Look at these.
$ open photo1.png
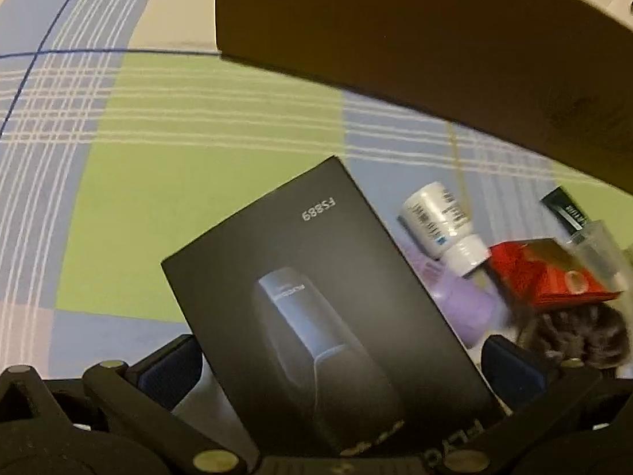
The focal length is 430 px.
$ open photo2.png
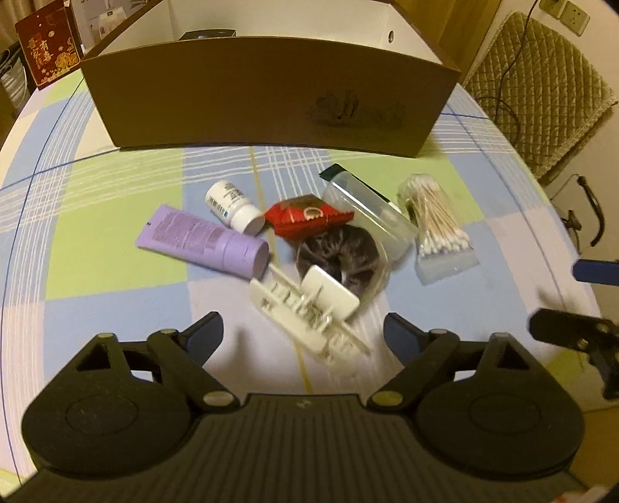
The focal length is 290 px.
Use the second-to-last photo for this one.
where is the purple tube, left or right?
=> right
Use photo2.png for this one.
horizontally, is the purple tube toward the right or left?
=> left
